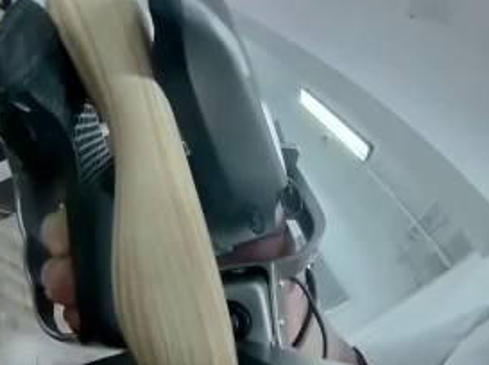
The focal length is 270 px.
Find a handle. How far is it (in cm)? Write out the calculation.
Location: (167, 285)
Edge pixels: (113, 265), (209, 241)
Span in pixels = √((209 − 113)² + (265 − 241)²) = 99 px
Actual span ≈ 2.9 cm
Distance = focal length × actual span ÷ span in pixels = 270 × 2.9 ÷ 99 = 7.9 cm
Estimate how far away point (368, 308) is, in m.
2.434
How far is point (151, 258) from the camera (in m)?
0.074
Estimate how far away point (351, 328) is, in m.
2.334
